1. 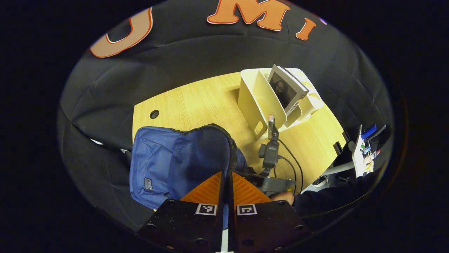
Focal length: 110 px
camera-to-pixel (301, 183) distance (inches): 14.1
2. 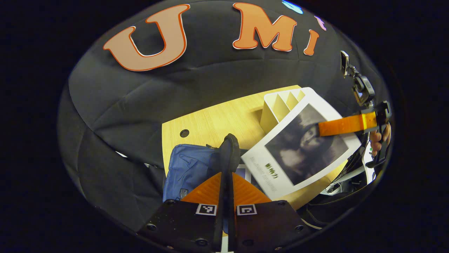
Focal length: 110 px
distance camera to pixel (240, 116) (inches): 25.8
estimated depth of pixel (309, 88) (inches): 19.7
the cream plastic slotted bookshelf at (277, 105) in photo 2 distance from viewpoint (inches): 20.5
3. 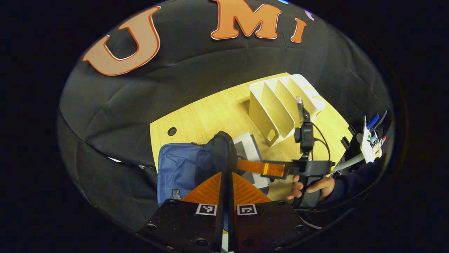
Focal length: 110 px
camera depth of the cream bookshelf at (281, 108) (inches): 16.9
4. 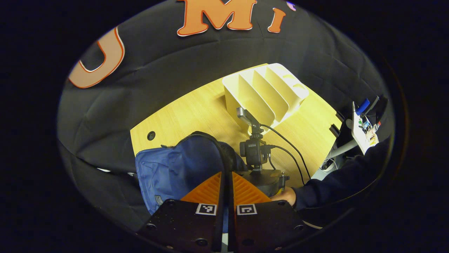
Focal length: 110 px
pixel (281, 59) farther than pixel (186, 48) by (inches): 17.6
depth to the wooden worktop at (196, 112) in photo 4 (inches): 22.5
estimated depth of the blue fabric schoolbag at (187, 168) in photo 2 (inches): 14.6
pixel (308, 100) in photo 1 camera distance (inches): 14.5
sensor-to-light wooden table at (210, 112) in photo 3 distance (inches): 24.4
